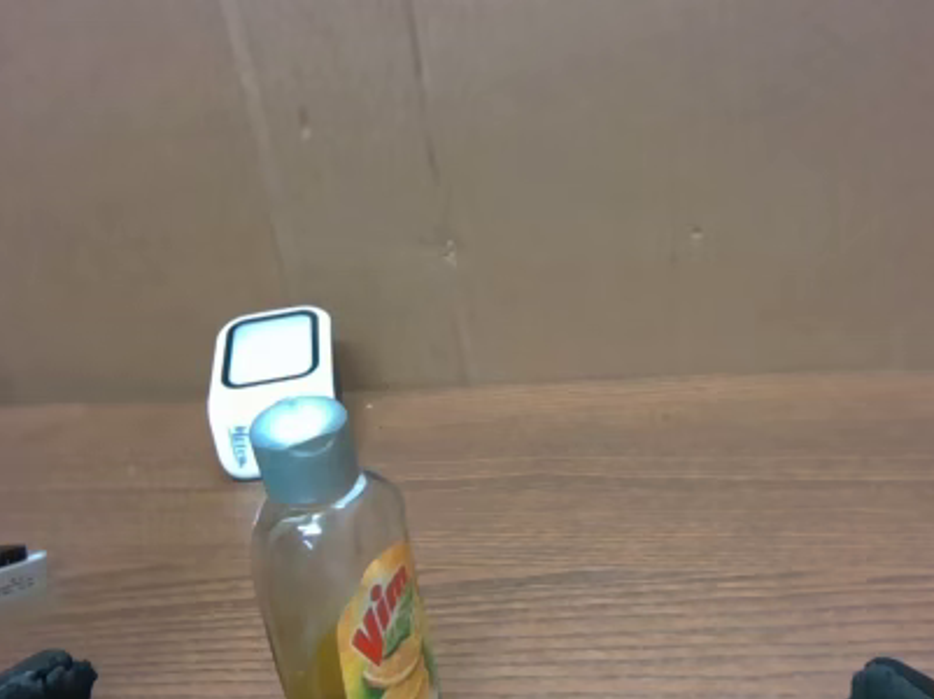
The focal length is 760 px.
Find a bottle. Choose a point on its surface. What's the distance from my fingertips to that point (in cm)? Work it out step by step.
Where the fingertips would meet: pixel (485, 693), depth ≈ 9.5 cm
Bottle: pixel (331, 551), depth ≈ 24.0 cm
Forward = object depth - fingertip depth = 24.0 - 9.5 = 14.5 cm
Right of the fingertips ≈ -4.9 cm
Down from the fingertips ≈ 0.8 cm
Total distance = sqrt(forward^2 + right^2 + down^2) = sqrt(14.5^2 + (-4.9)^2 + 0.8^2) = 15.3 cm
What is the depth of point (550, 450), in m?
0.534
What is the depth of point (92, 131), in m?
0.631
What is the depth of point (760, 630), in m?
0.350
